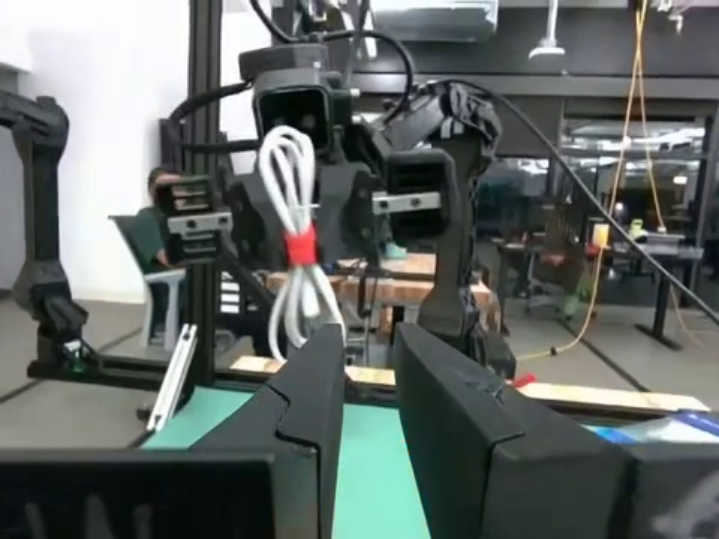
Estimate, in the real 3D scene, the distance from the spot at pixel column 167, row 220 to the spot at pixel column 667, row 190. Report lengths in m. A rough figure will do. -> 4.68
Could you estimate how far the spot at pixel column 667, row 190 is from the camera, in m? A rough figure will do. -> 4.11
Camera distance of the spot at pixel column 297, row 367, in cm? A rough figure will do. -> 8
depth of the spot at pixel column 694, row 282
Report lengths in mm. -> 4387
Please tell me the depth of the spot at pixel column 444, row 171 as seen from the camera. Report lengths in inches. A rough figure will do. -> 12
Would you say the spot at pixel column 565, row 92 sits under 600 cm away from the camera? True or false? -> True.
